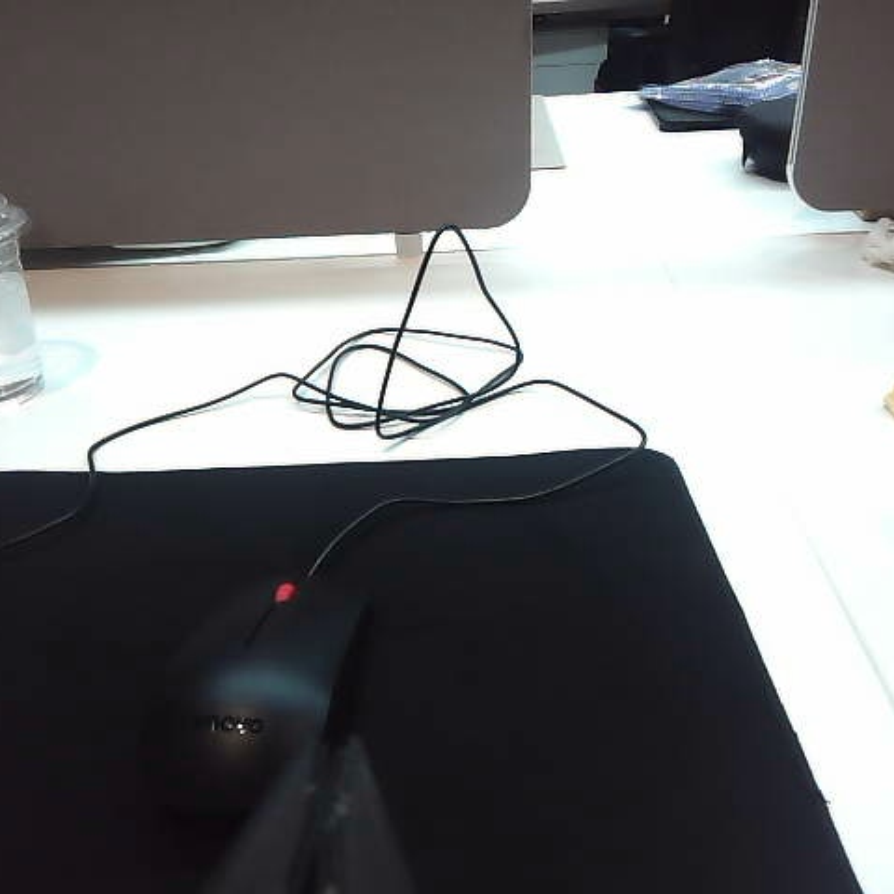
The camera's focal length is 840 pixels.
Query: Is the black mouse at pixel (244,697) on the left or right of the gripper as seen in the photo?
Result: Easy: left.
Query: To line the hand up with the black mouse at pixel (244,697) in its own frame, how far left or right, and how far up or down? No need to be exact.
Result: It's 5 cm to the left and 12 cm down.
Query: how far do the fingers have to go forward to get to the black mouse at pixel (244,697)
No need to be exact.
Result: 12 cm along the approach axis.
